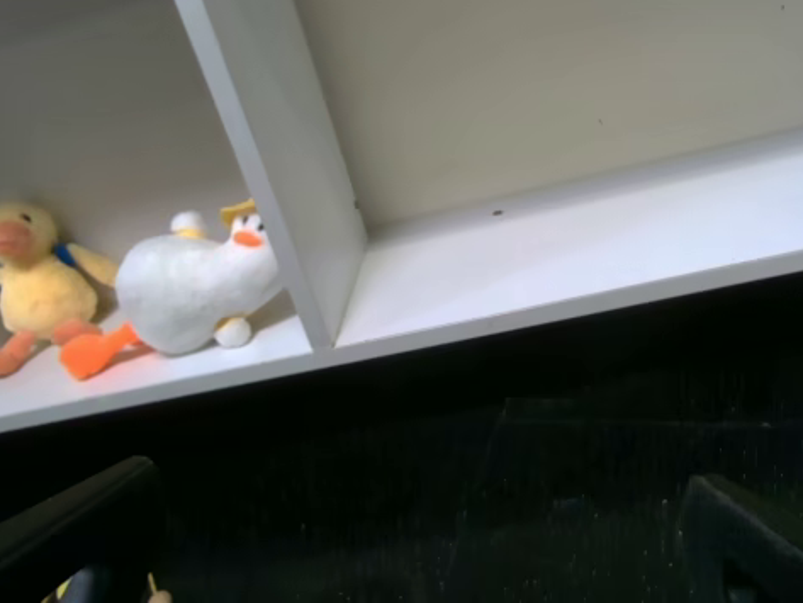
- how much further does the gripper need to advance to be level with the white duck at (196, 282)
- 22.5 centimeters.
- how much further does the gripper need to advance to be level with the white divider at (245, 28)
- 25.2 centimeters.
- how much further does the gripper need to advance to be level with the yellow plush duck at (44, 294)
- 28.9 centimeters.
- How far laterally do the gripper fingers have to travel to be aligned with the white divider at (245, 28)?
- 10.2 centimeters to the left.
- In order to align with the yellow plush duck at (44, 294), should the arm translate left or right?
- Left.
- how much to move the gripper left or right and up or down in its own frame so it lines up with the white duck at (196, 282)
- 14.5 centimeters to the left / 7.5 centimeters down.
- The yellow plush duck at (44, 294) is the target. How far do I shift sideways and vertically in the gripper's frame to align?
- 29.4 centimeters to the left / 11.8 centimeters down.
